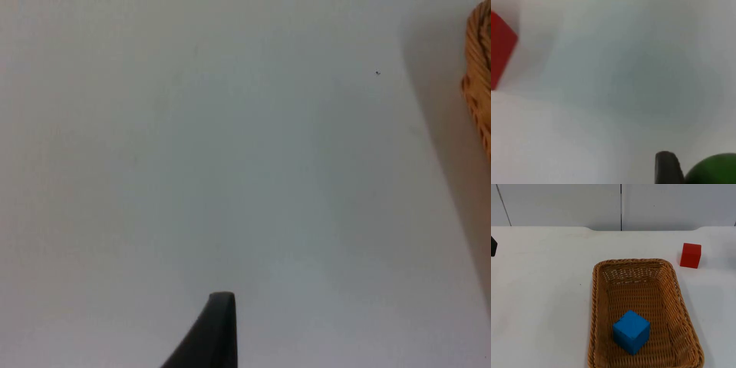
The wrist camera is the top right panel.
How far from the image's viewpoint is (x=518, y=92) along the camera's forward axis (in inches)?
9.05

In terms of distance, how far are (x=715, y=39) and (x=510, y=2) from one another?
16.5 centimetres

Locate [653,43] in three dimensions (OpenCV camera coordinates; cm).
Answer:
(3.2, -3.9, 23.4)

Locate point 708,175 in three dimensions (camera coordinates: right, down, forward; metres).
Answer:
(0.034, 0.029, 0.103)

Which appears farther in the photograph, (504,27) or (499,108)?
(499,108)

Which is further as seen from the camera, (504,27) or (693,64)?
(693,64)

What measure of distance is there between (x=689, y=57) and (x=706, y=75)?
0.77 inches

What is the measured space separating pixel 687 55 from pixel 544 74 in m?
0.116

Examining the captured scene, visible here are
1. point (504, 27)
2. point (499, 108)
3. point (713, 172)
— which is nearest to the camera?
point (713, 172)

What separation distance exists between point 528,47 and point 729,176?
181 mm

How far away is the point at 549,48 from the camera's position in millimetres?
231

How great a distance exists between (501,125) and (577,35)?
0.092 meters

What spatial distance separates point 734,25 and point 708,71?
0.141ft

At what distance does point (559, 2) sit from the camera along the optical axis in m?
0.232

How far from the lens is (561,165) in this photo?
0.230 meters

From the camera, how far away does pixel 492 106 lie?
0.229 metres

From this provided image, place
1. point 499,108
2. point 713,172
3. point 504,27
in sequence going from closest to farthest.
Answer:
point 713,172, point 504,27, point 499,108

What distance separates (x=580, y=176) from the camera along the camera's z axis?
0.230m

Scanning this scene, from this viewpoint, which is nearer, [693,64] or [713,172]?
[713,172]

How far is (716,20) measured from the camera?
0.237 meters

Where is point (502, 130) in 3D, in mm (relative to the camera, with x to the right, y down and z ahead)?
(-86, 30, 229)

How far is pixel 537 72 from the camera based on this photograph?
231mm

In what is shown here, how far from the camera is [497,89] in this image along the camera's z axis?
0.229m
